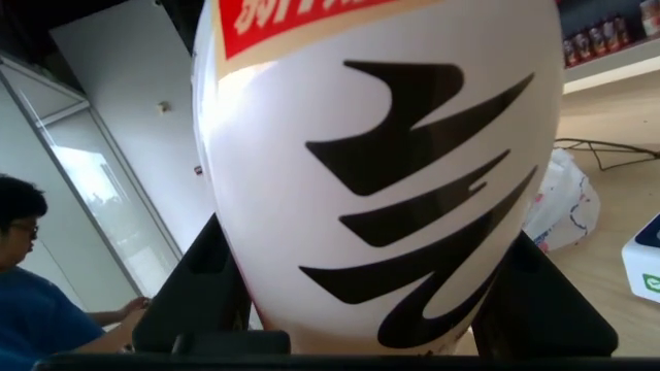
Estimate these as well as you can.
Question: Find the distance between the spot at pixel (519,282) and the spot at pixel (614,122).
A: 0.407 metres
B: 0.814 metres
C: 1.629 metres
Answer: B

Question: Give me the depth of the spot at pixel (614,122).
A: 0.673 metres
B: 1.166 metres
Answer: A

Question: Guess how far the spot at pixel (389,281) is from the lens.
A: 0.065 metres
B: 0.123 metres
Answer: A

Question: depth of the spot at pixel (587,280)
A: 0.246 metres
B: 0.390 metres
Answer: B

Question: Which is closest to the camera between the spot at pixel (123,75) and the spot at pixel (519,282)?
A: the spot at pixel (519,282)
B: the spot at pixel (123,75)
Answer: A

